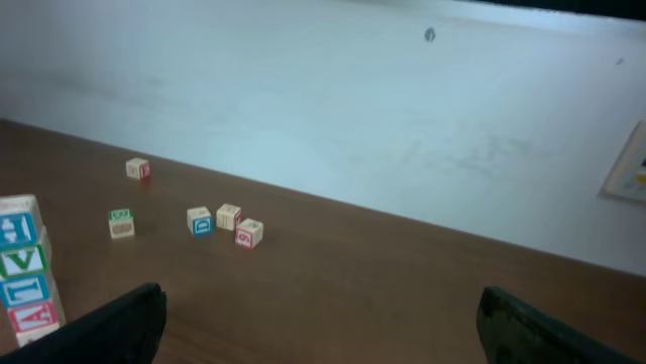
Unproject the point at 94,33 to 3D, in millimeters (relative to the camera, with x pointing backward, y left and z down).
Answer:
(-689, 480, -312)

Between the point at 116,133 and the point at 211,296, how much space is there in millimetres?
565

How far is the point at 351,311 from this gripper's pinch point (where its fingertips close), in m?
0.35

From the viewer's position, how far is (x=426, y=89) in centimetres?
56.9

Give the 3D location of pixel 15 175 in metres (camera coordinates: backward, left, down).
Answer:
(-0.593, 0.556, -0.010)

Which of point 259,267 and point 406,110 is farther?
point 406,110

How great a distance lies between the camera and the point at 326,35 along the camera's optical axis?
0.58m

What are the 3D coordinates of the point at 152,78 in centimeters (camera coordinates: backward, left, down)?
(-69.3, 35.6, -21.8)

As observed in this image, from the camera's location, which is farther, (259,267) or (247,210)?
(247,210)

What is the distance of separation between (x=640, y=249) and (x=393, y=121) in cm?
49.6

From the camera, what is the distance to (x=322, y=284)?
1.490ft

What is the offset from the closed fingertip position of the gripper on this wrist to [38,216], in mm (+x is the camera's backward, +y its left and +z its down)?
(-182, 240, -4)

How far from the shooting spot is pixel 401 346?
37.9 centimetres

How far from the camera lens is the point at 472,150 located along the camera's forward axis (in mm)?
588

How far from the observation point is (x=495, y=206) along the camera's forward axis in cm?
61.7

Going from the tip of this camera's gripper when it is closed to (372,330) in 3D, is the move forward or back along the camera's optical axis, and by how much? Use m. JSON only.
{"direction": "forward", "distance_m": 0.300}

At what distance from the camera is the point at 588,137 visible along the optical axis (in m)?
0.54

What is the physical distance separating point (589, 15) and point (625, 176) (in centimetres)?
26.5

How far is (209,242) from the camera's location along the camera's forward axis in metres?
0.50

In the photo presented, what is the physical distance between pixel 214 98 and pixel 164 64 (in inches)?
5.02

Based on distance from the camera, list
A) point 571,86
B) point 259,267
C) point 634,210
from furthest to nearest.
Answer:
1. point 634,210
2. point 571,86
3. point 259,267

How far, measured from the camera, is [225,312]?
0.39m

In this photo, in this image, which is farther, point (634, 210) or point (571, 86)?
point (634, 210)

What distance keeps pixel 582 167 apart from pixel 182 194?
716 millimetres

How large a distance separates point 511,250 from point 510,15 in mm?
406

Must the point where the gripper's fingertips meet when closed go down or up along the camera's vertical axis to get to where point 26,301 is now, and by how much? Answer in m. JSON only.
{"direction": "down", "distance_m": 0.070}

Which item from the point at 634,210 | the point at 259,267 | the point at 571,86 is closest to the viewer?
the point at 259,267
